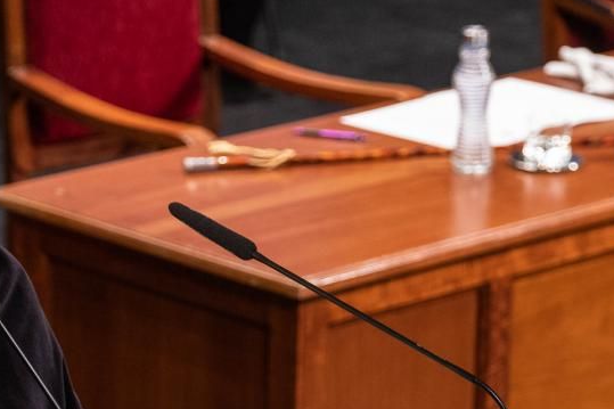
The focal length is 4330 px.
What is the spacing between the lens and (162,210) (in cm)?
659

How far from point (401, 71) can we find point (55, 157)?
4992 millimetres

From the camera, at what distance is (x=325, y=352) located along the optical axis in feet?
20.2

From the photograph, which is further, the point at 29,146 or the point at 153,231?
the point at 29,146

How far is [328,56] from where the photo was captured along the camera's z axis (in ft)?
46.0

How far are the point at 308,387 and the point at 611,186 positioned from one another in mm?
962

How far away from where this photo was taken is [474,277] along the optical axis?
6444mm

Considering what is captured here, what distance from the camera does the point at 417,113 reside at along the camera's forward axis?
25.4ft

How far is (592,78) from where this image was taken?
315 inches

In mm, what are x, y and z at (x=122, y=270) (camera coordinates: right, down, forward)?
(-279, 100, 6537)

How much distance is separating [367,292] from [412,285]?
6.1 inches

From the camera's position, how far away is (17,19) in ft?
27.4

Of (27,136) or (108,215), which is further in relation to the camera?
(27,136)

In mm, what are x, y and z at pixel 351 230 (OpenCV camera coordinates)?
(66, 39, 6456)

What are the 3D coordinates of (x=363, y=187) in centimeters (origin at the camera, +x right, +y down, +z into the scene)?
(9, -3, 691)

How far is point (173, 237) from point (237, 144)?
941mm

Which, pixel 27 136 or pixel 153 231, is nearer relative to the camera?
pixel 153 231

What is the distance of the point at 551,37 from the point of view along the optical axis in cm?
950

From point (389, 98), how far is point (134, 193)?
1340mm

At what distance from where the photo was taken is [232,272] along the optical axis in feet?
20.0

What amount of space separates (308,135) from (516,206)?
2.69 ft
